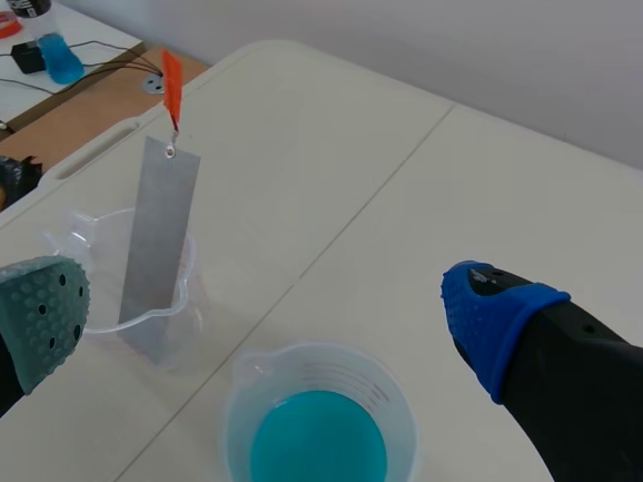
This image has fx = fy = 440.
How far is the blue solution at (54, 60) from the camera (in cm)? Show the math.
Real size ≈ 6.0 cm
Opposite edges: (45, 66), (71, 51)
Apparent size = √((71 - 45)² + (66 - 51)²) = 30 px
Distance = focal length × real size / apparent size = 440 × 6.0 / 30 = 88.0 cm
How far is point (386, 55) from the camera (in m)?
0.634
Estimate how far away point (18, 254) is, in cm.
37.5
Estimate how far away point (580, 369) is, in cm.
7.2
